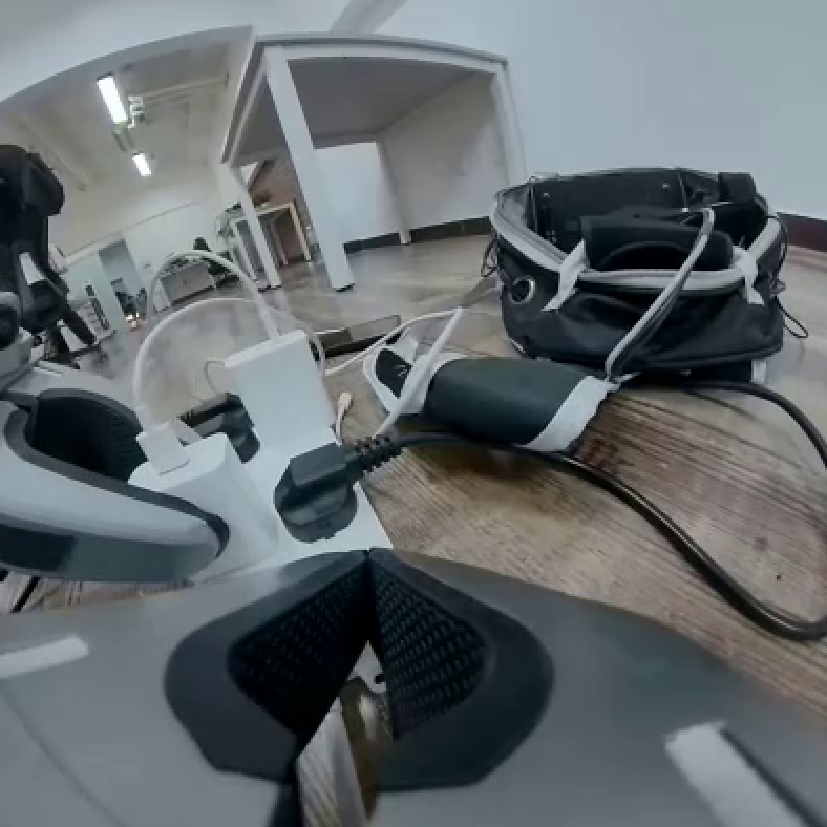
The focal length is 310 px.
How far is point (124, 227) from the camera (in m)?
4.494
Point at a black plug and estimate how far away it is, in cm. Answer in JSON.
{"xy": [313, 498], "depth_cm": 12.7}
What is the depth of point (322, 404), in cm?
20.4
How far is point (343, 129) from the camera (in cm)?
141.6
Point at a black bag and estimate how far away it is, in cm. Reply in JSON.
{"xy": [607, 286], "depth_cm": 17.7}
